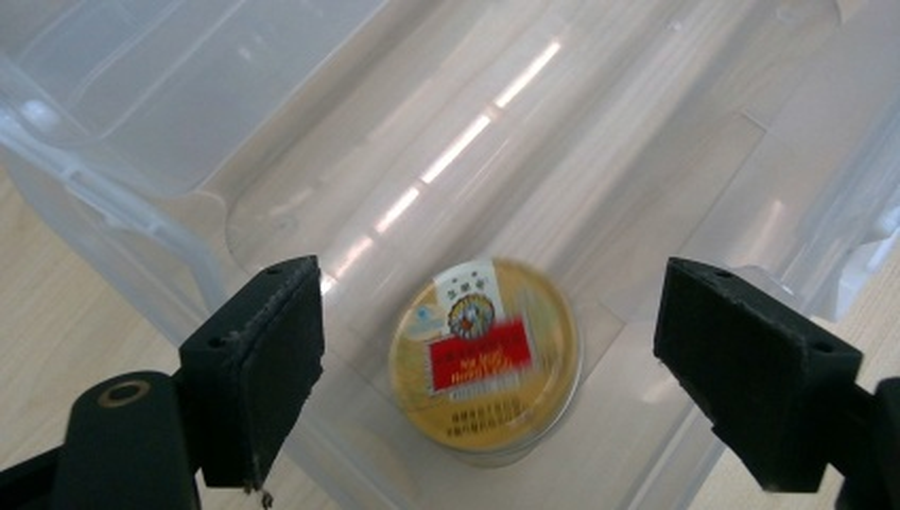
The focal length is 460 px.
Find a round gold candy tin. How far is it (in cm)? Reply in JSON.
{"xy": [485, 349], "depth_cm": 17.9}
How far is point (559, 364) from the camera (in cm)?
17.7
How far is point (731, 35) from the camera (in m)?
0.235
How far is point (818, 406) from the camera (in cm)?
6.5
